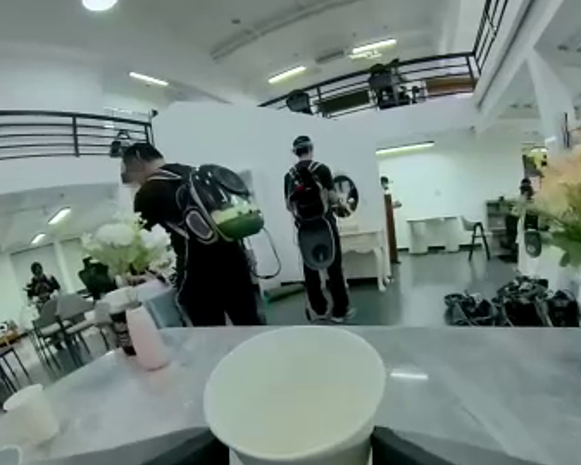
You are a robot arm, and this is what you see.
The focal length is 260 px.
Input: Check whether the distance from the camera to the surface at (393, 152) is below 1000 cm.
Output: Yes.
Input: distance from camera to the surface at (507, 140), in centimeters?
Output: 433
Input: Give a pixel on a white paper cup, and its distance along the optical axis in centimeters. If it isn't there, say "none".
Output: (299, 393), 8 cm
